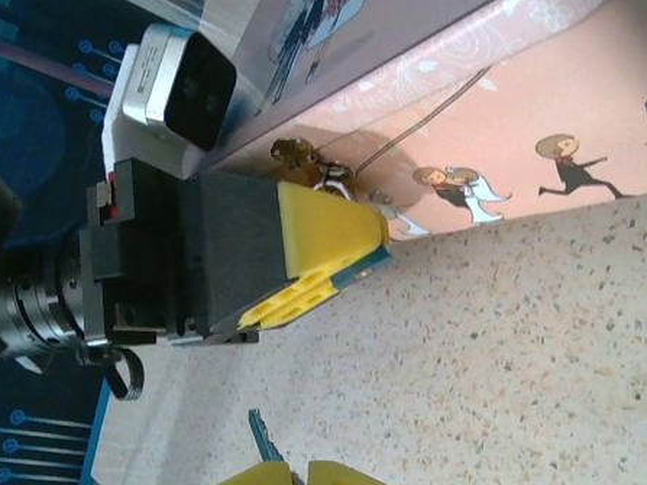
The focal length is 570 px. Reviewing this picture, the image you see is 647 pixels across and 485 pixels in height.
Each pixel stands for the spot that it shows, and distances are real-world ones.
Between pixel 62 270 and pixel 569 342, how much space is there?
205mm

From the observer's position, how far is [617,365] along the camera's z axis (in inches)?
8.14

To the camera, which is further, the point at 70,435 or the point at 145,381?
the point at 70,435

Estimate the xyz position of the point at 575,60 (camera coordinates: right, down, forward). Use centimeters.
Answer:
(6.2, -4.4, 14.5)

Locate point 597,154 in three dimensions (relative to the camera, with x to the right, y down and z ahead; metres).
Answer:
(0.080, -0.025, 0.171)

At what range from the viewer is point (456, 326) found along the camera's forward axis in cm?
27.3

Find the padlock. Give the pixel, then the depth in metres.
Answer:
(320, 173), 0.224 metres

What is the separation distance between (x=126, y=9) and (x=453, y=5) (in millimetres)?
825

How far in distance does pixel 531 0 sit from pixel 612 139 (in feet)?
0.17

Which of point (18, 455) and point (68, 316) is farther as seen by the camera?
point (18, 455)

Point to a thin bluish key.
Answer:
(261,436)

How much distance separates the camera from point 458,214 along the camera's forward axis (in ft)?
0.73

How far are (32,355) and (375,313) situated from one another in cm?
17.9

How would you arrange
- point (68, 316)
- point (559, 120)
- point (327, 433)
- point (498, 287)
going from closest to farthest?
point (559, 120), point (68, 316), point (498, 287), point (327, 433)

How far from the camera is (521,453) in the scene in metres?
0.22

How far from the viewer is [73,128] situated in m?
0.79

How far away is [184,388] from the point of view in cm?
50.7

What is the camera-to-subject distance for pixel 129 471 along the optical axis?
56.3 cm

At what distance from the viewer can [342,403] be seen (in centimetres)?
32.3
